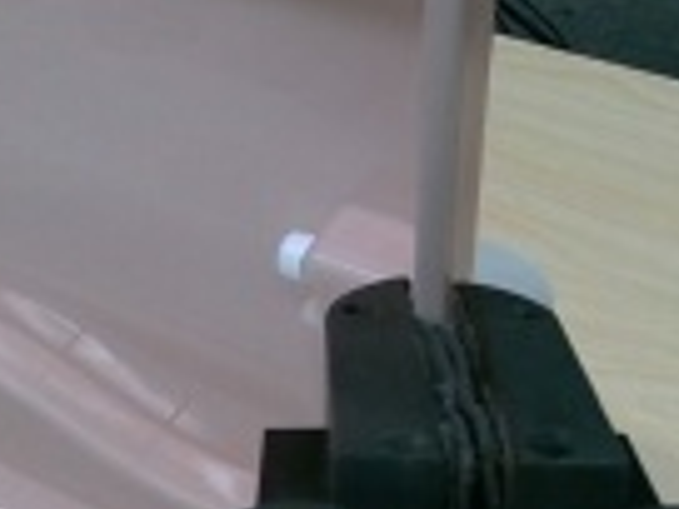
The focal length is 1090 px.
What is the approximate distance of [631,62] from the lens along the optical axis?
1.51 meters

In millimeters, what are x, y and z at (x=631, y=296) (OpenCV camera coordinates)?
(106, 16, 393)

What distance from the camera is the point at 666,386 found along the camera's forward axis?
0.36 metres

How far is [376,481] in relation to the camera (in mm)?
79

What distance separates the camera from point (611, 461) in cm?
7.6

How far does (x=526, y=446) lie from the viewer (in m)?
0.08

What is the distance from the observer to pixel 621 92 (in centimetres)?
47.2

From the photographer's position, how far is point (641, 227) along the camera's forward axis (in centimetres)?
41.7

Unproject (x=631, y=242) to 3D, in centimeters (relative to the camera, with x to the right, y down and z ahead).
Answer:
(11.1, -0.4, 41.2)

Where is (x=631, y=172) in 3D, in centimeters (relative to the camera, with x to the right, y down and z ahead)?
(11.7, -3.3, 43.8)

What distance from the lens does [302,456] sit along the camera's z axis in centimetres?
8.7

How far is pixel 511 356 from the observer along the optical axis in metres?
0.09
